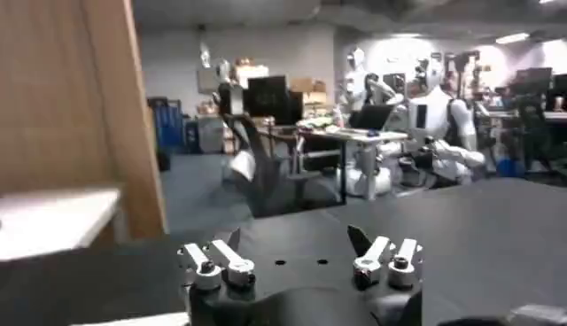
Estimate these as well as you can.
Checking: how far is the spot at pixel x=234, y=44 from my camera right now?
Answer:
About 664.8 cm
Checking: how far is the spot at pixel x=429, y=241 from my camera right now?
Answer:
About 50.4 cm
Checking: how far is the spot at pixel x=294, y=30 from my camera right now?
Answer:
About 674.4 cm
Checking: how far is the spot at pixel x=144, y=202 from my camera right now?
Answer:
About 109.2 cm
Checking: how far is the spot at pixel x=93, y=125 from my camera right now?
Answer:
About 125.0 cm
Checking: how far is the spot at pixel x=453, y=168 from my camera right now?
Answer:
About 205.9 cm
